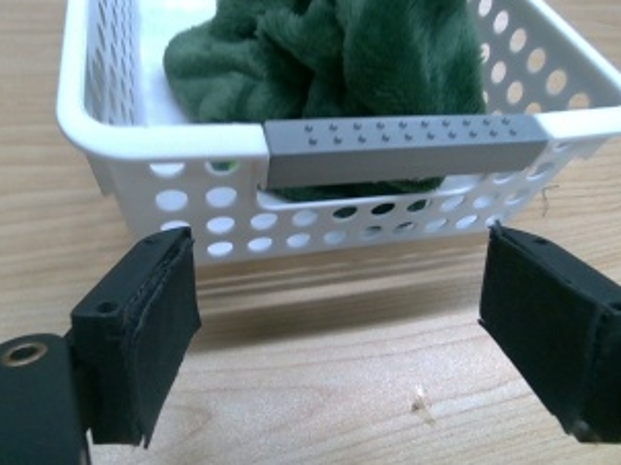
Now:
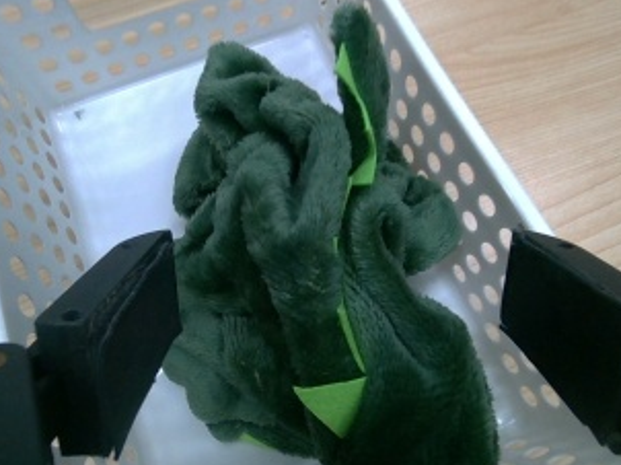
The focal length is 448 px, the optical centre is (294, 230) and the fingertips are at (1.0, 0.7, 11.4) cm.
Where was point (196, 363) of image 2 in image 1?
[224, 69]
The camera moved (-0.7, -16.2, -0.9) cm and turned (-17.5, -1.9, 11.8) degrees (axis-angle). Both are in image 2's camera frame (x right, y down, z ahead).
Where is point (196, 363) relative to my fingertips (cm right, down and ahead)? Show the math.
Match in image 1: (224, 69)
Lens distortion: small
With the camera's turn undone = (224, 69) rotated by (17.5, 1.9, -11.8) degrees = (176, -87)
Parallax in y = -87 - 363 = -450 px
Pixels from centre = -87 - 230 = -317 px
Depth = (focal length * move down - pixels from centre * move ahead) / parallax = (448 * (-16.2) - (-317) * (-0.9)) / (-450) = (-7257.6 - 285.3) / (-450) = -7542.9 / (-450) = 16.8 cm
Right of the camera = (x - centre x) * depth / focal length = (196 - 294) * 16.8 / 448 = -3.7 cm
Down from the camera = (y - centre y) * depth / focal length = (363 - 230) * 16.8 / 448 = 5.0 cm
From the fingertips = (right, down, depth) - fingertips = (-3.7, 5.0, 16.8) - (1.0, 0.7, 11.4) = (-4.7, 4.3, 5.4) cm
Would the fingertips close on that exact spot? no
